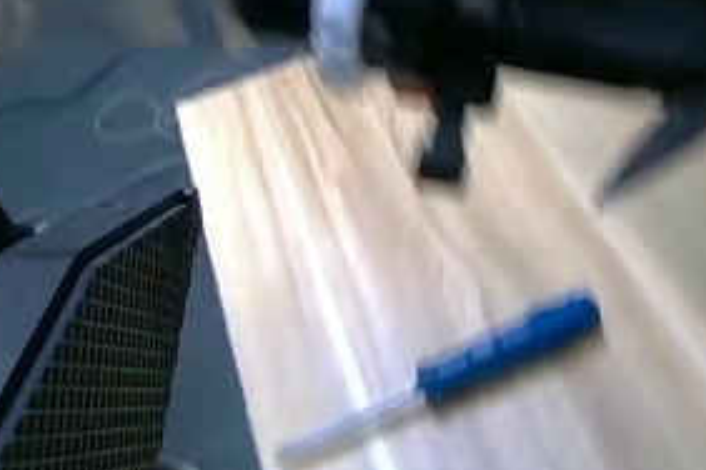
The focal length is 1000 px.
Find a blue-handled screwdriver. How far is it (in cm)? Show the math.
Position in the image: (569, 321)
Opposite edges: (279, 456), (597, 307)
Apparent size = √((597 − 279)² + (456 − 307)²) = 351 px
Real size ≈ 15.0 cm
Depth = focal length × real size / apparent size = 1000 × 15.0 / 351 = 42.7 cm
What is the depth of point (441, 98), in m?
0.257
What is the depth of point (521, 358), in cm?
43.0
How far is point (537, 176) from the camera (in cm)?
52.4
